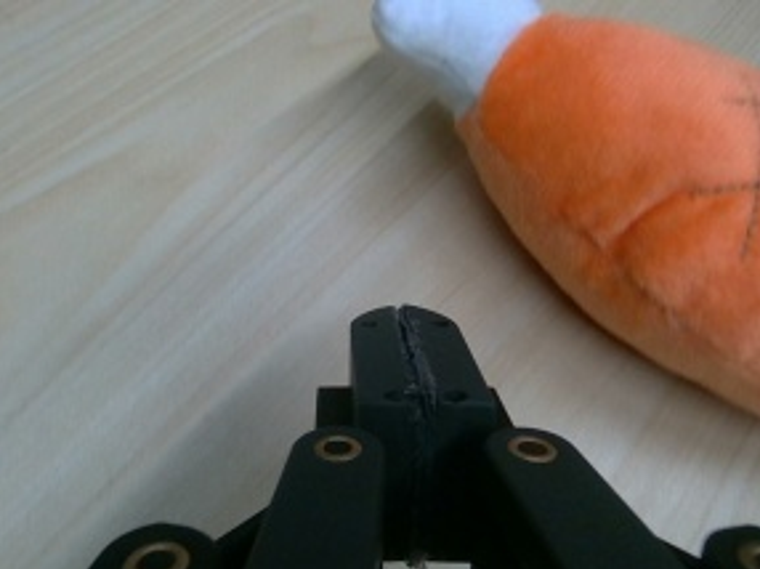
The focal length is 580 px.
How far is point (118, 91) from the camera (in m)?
0.169
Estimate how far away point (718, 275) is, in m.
0.113
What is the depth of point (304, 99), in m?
0.174
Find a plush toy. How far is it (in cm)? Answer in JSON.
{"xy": [705, 206], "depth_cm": 11.4}
